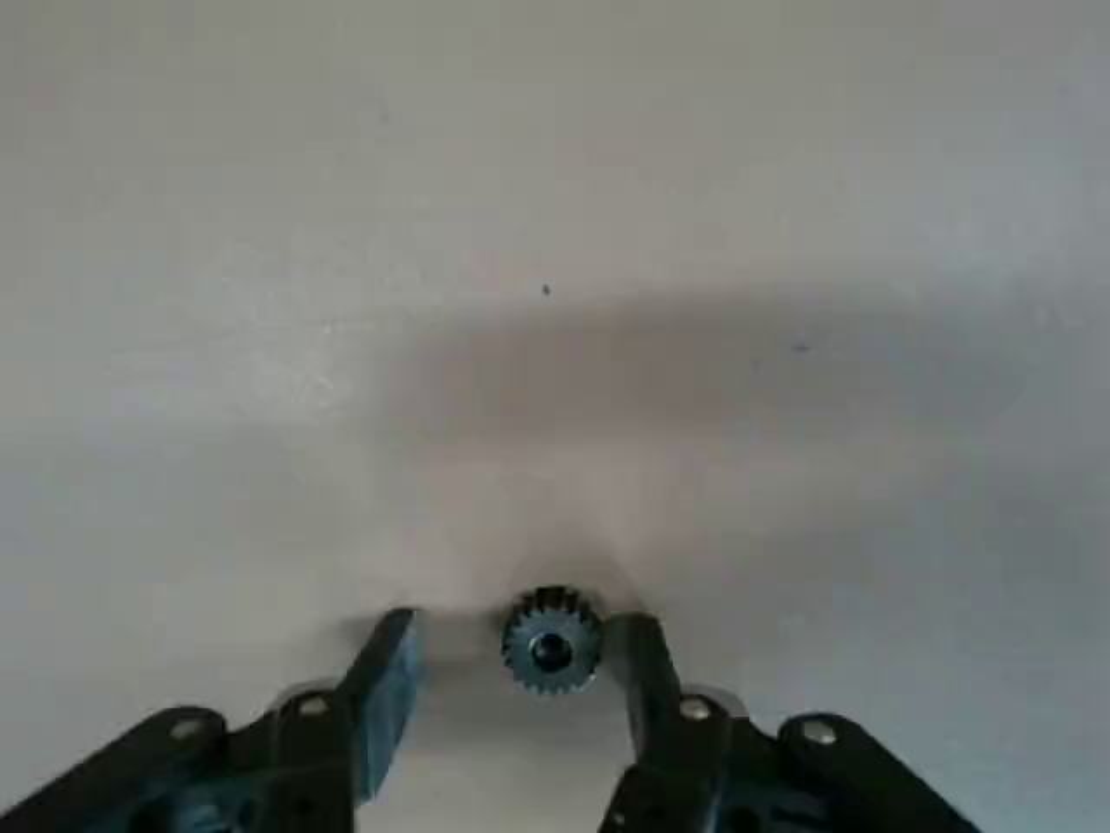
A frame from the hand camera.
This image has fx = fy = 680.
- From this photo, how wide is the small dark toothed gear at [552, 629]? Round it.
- 2 centimeters
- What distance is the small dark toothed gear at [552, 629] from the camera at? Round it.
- 14 centimeters
